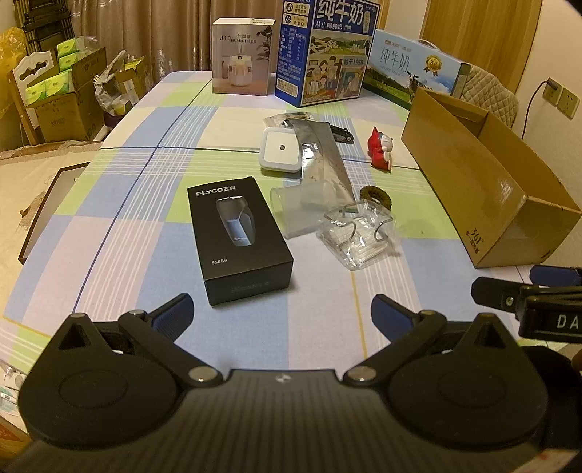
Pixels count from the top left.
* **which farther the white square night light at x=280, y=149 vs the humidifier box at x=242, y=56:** humidifier box
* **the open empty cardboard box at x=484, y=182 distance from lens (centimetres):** 28.4
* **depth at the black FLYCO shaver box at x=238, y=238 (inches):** 9.6
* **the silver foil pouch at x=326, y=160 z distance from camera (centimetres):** 35.9
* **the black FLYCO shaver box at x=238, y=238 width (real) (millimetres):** 78
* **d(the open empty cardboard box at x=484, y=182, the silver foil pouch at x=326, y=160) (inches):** 8.8
